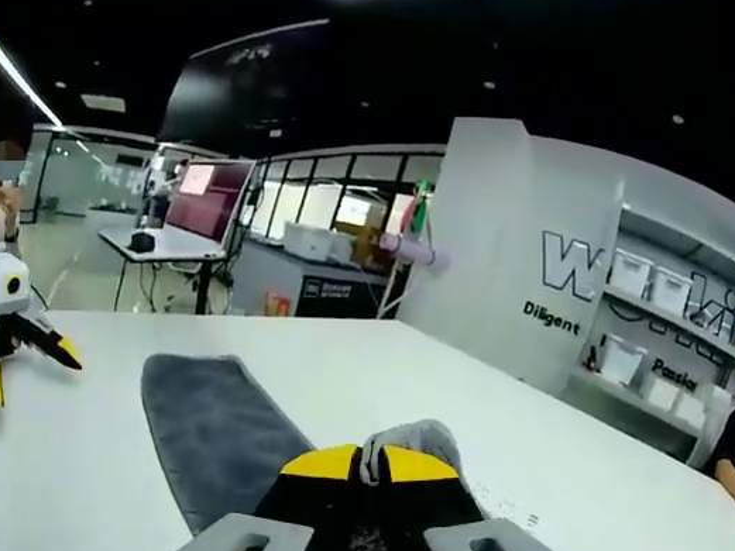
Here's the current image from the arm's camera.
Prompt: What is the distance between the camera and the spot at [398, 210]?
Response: approximately 387 centimetres

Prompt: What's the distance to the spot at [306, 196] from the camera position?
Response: approximately 530 centimetres

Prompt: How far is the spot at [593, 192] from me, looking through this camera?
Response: approximately 194 centimetres

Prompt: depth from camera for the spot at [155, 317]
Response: approximately 50 centimetres

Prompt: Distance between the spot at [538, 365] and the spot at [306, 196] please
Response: approximately 462 centimetres

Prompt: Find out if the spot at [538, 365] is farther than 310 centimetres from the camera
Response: no

